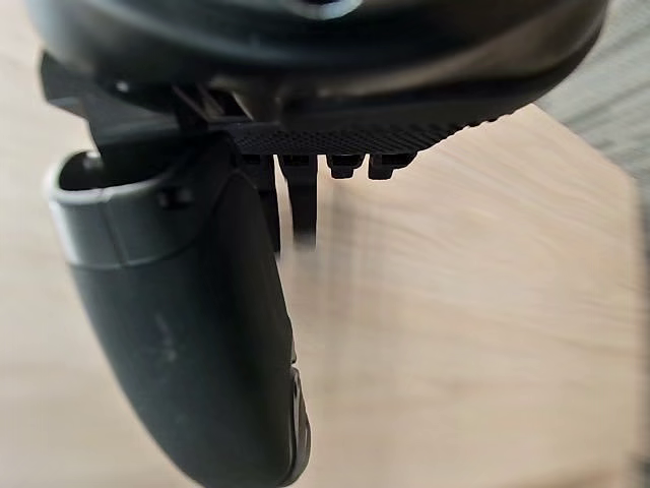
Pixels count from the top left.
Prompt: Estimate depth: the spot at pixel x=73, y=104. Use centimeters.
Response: Depth: 6.1 centimeters.

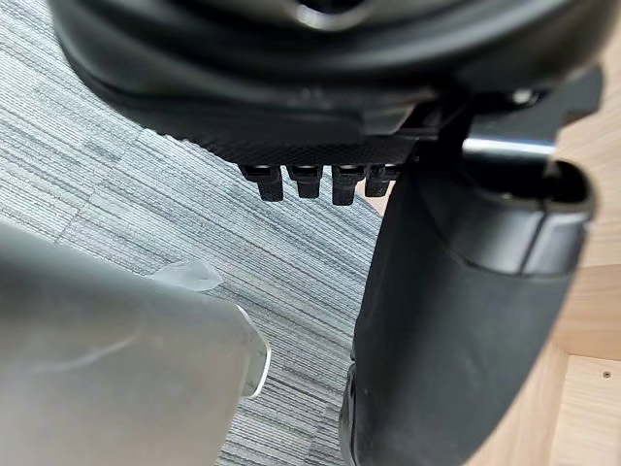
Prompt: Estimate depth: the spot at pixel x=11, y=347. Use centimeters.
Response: Depth: 8.1 centimeters.

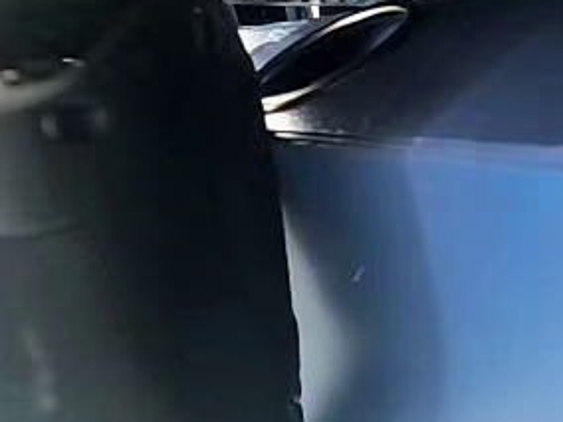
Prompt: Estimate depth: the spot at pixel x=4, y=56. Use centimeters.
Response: Depth: 5.5 centimeters.

